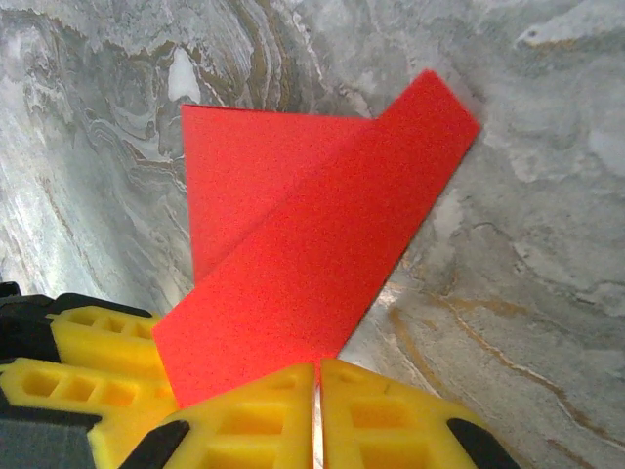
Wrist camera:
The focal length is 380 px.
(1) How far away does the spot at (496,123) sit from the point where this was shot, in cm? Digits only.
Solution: 6.8
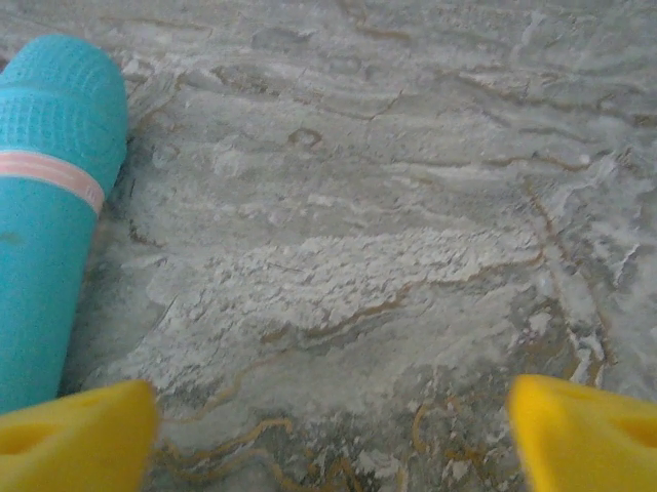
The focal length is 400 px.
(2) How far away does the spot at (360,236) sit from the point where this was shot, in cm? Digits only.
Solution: 15.4
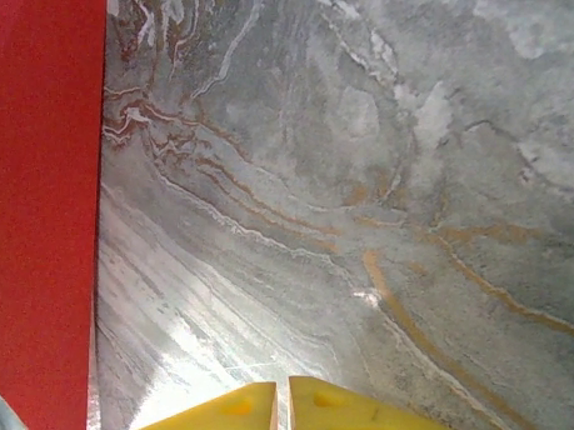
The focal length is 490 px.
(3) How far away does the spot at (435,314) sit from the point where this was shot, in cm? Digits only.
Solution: 8.3
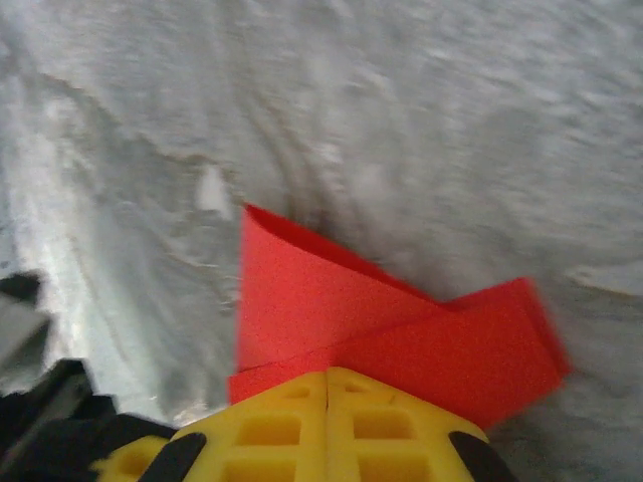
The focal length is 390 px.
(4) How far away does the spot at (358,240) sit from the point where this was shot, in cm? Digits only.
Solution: 9.2
